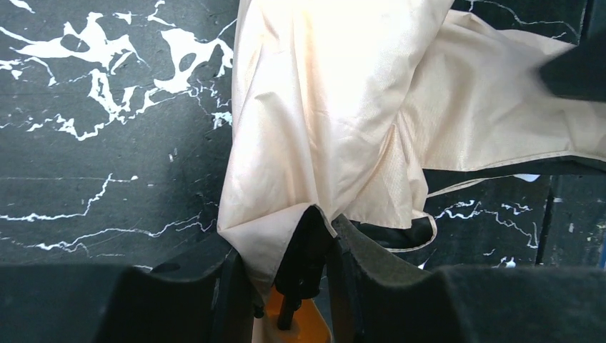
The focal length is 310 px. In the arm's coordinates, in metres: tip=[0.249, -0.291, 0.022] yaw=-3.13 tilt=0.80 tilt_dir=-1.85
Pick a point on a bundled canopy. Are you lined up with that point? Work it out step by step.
Bundled canopy: pixel (386, 89)
Where the gripper would land if lowered straight down: (288, 207)
Offset right in the image ≈ 0.018 m
Offset up in the image ≈ 0.051 m
Image right, in the arm's axes = (cos(yaw), sin(yaw)) = (cos(-3.13), sin(-3.13)) = (-1.000, -0.012)
Image up, in the arm's axes = (-sin(yaw), cos(yaw)) = (0.012, -1.000)
Move = offset right * image right + offset up * image up = 0.018 * (-1.000, -0.012) + 0.051 * (0.012, -1.000) = (-0.017, -0.051) m
New position = tip + move = (0.249, -0.291) + (-0.017, -0.051) = (0.232, -0.342) m
Distance to move = sqrt((-0.017)^2 + (-0.051)^2) = 0.054 m
Lined up (within 0.02 m)? 0.054 >= 0.02, so no
